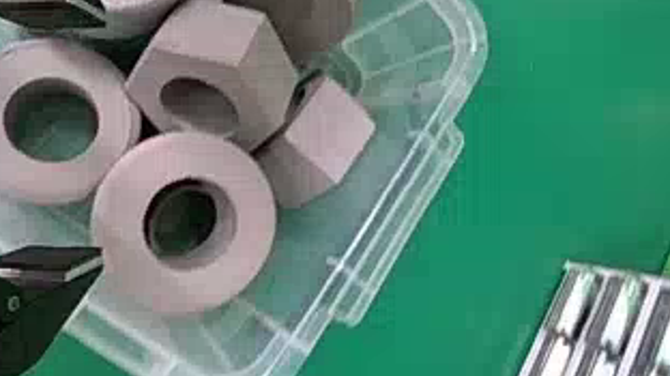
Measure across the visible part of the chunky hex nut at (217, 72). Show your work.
Physical span ~ 8.9 cm
Opposite edges: (142, 55), (293, 90)
Span in pixels = sqrt((293 - 142)**2 + (90 - 55)**2) = 155 px
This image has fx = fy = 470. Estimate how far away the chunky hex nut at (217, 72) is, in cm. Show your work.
Depth = focal length * physical span / span in pixels = 470 * 8.9 / 155 = 27.0 cm
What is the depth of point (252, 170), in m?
0.26
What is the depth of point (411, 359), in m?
0.42
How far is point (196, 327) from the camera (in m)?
0.26
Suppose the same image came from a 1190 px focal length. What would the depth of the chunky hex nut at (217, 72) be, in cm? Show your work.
Depth = focal length * physical span / span in pixels = 1190 * 8.9 / 155 = 68.3 cm
